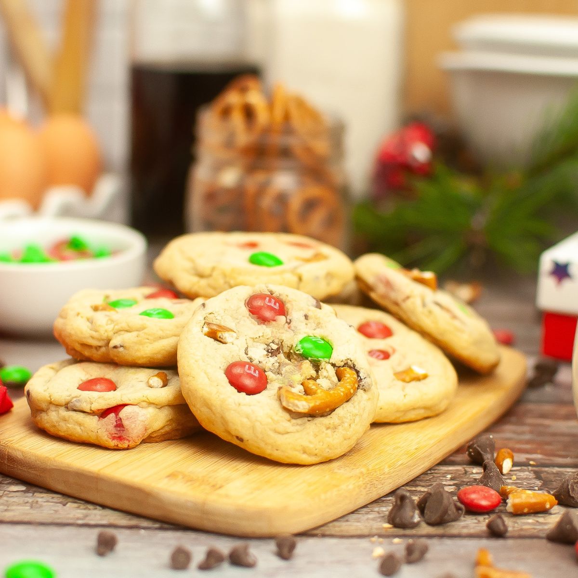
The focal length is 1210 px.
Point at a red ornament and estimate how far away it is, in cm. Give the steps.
Position in the image: (403, 158)
Edges: (375, 195), (428, 126)
Size in the image = √((428 - 375)² + (195 - 126)²) = 87 px
Physical size ≈ 4.5 cm
Distance from the camera = focal length × physical size / size in the image = 1210 × 4.5 / 87 = 62.6 cm
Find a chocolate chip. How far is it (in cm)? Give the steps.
Position in the image: (439, 506)
Edges: (422, 496), (459, 518)
Size in the image = √((459 - 422)² + (518 - 496)²) = 43 px
Physical size ≈ 1.3 cm
Distance from the camera = focal length × physical size / size in the image = 1210 × 1.3 / 43 = 36.6 cm
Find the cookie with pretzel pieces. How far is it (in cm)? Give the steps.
Position in the image: (277, 374)
Edges: (189, 322), (367, 426)
Size in the image = √((367 - 189)² + (426 - 322)²) = 206 px
Physical size ≈ 6.7 cm
Distance from the camera = focal length × physical size / size in the image = 1210 × 6.7 / 206 = 39.4 cm
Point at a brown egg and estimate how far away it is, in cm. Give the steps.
Position in the image: (70, 151)
Edges: (56, 114), (87, 193)
Size in the image = √((87 - 56)² + (193 - 114)²) = 85 px
Physical size ≈ 4.6 cm
Distance from the camera = focal length × physical size / size in the image = 1210 × 4.6 / 85 = 65.5 cm
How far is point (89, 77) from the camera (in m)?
0.705
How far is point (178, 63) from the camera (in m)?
0.658
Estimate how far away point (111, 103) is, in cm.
71.1
